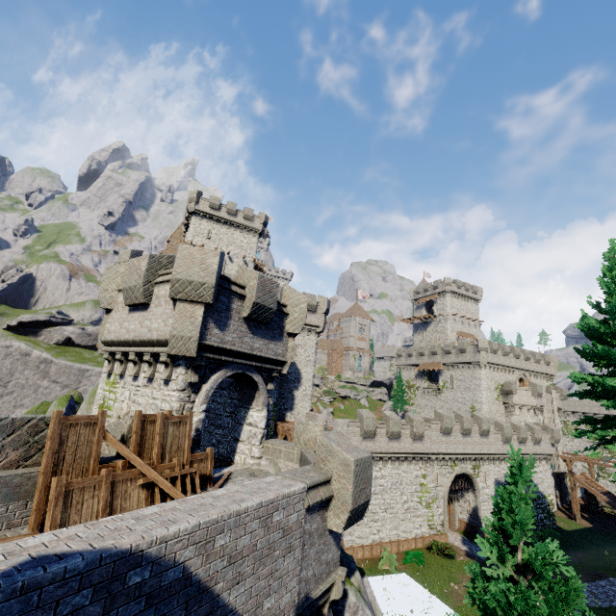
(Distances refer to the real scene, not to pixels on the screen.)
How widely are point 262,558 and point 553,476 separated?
193 feet

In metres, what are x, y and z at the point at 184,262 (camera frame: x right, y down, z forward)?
(-4.03, -1.49, 10.02)

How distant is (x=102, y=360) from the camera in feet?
196

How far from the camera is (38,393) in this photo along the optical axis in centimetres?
5181

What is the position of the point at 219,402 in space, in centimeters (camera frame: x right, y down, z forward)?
(-405, 436, 1416)

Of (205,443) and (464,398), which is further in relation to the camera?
(464,398)

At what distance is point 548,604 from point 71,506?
10.9m

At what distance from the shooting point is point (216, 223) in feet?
147

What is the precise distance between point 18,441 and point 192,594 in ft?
15.8

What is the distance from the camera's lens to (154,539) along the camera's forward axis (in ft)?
14.2

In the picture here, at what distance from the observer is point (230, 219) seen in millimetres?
45500

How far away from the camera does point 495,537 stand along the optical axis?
794 centimetres

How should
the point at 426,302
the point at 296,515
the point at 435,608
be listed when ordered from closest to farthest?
the point at 296,515, the point at 435,608, the point at 426,302

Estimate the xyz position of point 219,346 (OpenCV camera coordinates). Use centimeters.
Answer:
(-306, 135, 1069)

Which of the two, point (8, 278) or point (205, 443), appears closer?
point (205, 443)

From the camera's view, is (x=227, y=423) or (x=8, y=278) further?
(x=8, y=278)

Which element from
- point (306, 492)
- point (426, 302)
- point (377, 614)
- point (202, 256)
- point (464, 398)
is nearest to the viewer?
point (306, 492)

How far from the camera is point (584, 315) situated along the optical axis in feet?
50.0

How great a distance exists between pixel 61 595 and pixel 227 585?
110 inches

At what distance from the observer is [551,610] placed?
7.27 metres

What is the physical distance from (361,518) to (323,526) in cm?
143

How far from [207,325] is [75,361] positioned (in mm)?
58997

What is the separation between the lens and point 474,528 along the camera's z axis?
3272 cm
